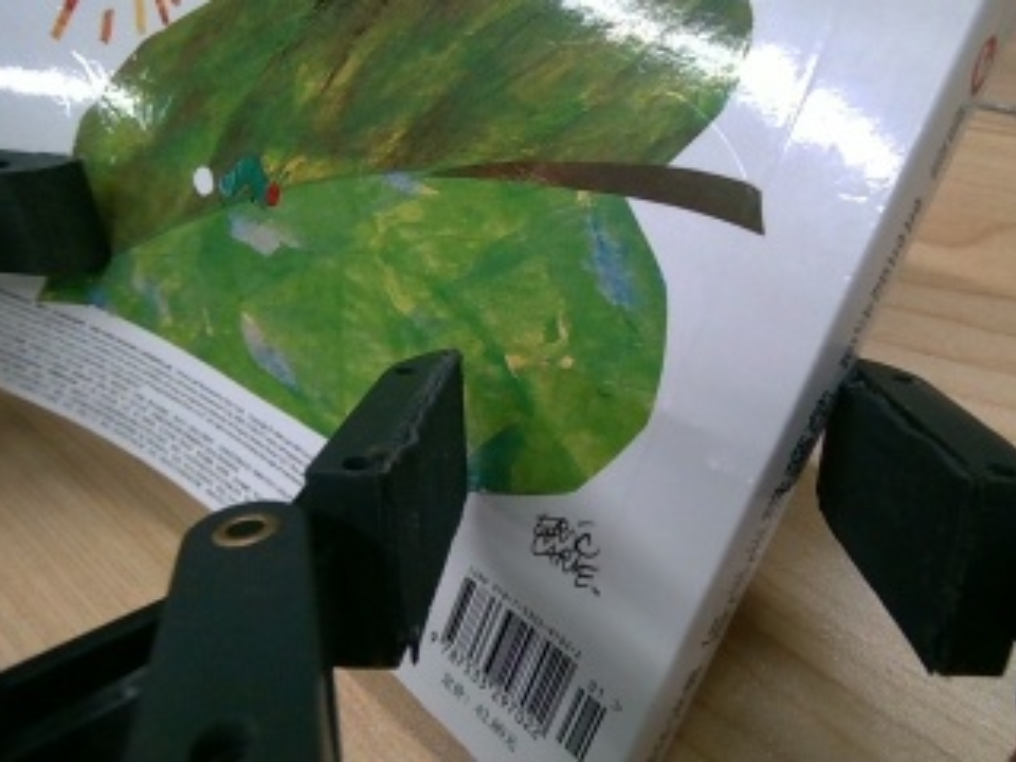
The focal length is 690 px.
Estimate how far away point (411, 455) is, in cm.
7.3
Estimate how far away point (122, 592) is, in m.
0.156
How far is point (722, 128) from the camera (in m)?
0.082
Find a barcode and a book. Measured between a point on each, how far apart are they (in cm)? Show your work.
Barcode: at (496, 642), depth ~ 9.4 cm
Book: at (595, 192), depth ~ 8.8 cm
Gap across the image ~ 6.1 cm
Depth gap = 9.4 - 8.8 = 0.6 cm
Total distance = sqrt(gap across the image**2 + depth gap**2) = sqrt(6.1**2 + 0.6**2) = 6.1 cm
